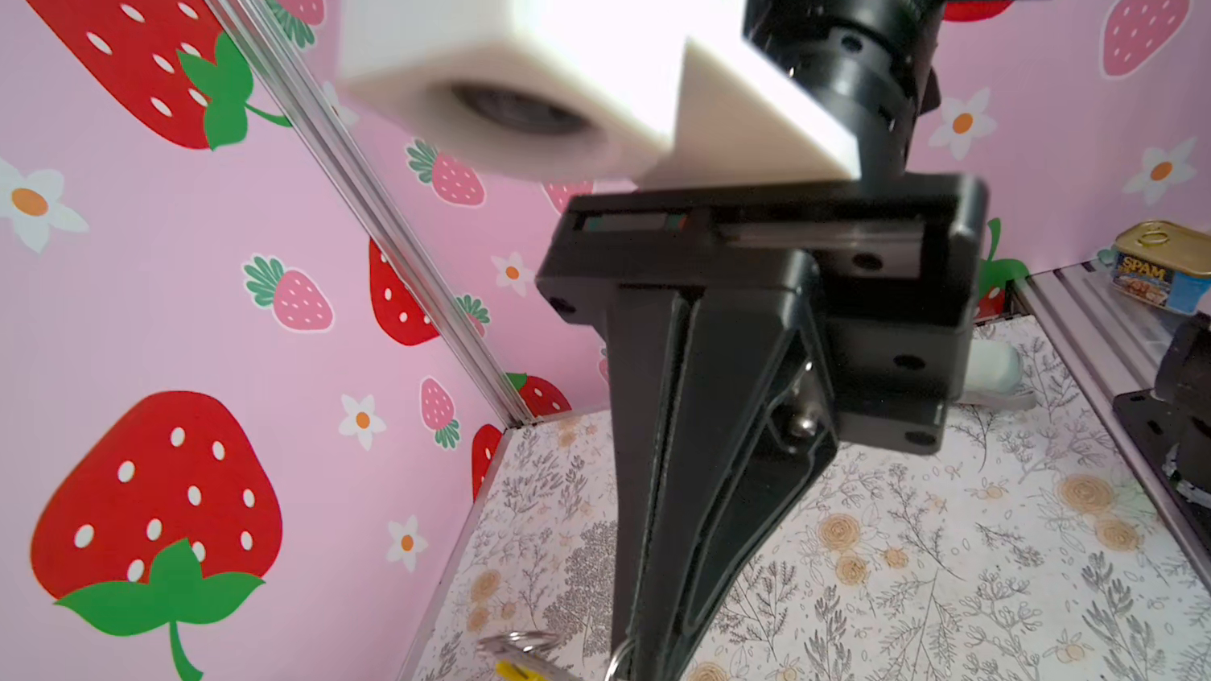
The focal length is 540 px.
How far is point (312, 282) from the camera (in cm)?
60.7
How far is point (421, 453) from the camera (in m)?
0.714
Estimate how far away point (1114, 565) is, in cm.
41.5
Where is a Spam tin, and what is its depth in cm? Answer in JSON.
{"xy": [1172, 266], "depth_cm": 52.7}
